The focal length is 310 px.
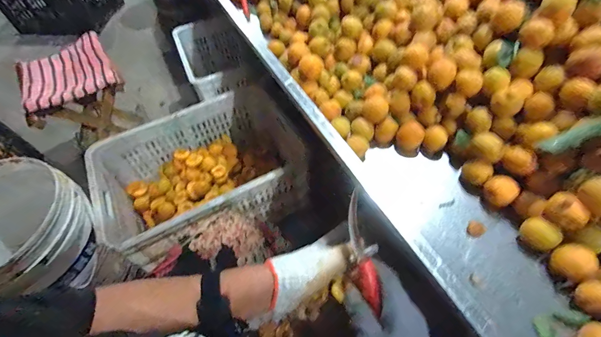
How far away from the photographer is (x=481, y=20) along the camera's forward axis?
1.999 ft

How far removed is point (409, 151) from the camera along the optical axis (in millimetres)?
622

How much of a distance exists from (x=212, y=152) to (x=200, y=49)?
1.579 feet

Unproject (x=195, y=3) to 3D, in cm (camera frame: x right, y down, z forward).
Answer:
(-58.5, -91.8, 173.9)

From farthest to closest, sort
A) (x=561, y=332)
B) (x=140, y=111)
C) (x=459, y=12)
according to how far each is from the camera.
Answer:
(x=140, y=111)
(x=459, y=12)
(x=561, y=332)

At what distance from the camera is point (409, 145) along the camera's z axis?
24.36 inches

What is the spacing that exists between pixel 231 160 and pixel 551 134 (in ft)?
2.755

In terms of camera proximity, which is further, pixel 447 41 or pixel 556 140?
pixel 447 41

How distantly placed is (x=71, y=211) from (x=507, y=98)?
0.883 m

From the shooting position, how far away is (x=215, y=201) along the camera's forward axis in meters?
0.728

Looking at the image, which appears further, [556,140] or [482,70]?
[482,70]

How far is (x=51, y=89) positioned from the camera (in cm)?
94.7

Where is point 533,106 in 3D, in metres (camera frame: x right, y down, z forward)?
(0.404, -0.107, 0.542)

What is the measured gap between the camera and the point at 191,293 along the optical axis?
33.9 centimetres

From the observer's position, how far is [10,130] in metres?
1.114

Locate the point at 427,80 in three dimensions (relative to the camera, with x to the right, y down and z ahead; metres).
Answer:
(0.243, -0.170, 0.599)

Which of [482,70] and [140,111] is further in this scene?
[140,111]

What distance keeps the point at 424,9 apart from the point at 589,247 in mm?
499

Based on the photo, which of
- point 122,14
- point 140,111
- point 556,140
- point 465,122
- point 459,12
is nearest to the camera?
point 556,140

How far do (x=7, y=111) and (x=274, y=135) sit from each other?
95.6 cm

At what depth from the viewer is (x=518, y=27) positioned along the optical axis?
570 millimetres

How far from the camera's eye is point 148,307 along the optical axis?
317 millimetres

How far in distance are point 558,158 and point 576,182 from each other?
0.158ft
